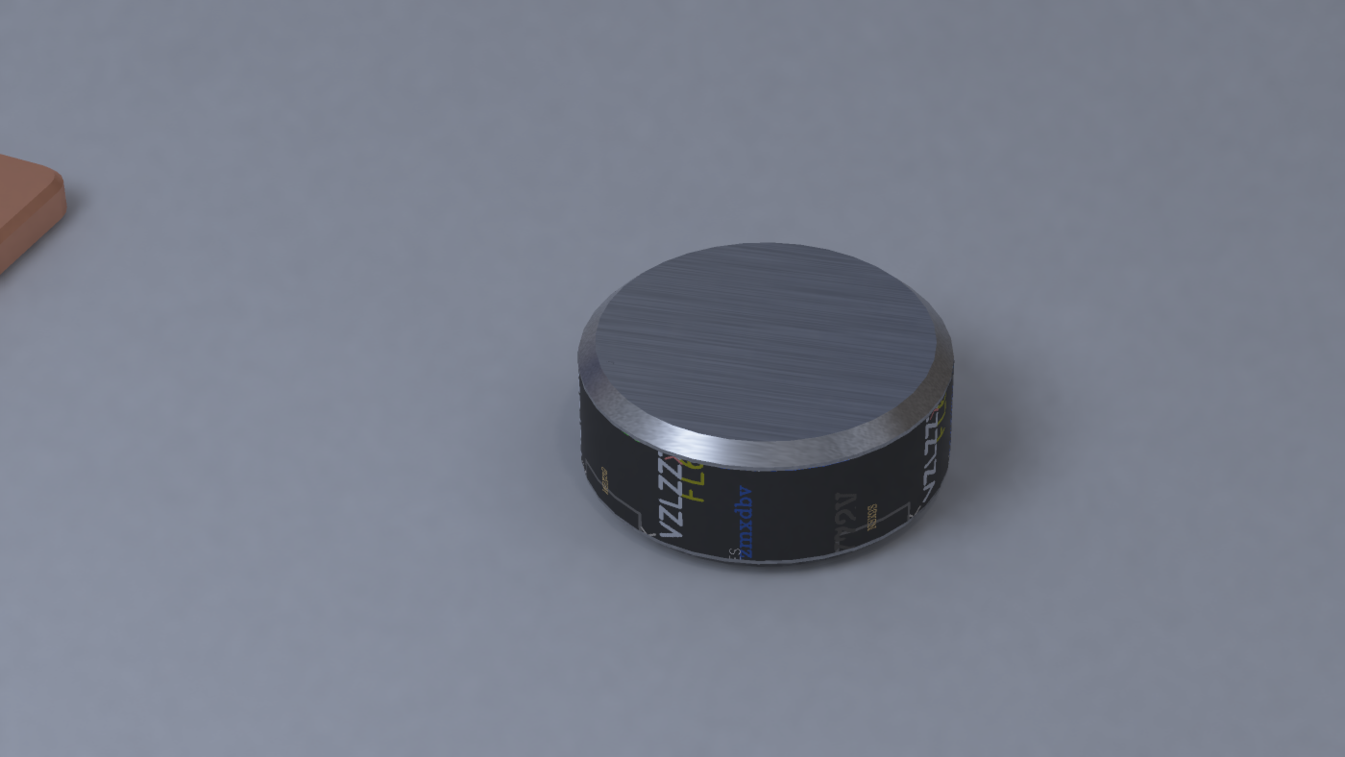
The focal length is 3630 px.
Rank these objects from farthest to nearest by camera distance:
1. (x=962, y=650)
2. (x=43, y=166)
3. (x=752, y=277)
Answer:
(x=43, y=166), (x=752, y=277), (x=962, y=650)

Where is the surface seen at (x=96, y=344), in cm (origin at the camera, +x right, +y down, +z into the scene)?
(-14.0, -0.8, 88.1)

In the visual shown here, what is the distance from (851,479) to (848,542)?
0.017 meters

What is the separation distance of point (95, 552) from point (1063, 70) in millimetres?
310

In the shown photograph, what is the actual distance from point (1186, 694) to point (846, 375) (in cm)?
10.4

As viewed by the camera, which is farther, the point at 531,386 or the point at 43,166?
the point at 43,166

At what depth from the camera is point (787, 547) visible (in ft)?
2.627

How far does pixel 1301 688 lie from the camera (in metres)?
0.774

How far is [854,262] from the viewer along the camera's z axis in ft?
2.767

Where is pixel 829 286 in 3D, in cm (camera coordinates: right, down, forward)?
(3.6, -2.1, 83.6)

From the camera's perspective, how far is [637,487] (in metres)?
0.805

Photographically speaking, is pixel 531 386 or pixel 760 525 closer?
pixel 760 525

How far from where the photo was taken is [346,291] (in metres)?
0.898

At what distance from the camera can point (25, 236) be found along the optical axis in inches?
35.75

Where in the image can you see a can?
(766,403)

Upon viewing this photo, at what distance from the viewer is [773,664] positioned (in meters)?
0.782

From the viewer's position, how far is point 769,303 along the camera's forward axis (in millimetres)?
831

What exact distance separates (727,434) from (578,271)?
12.4cm
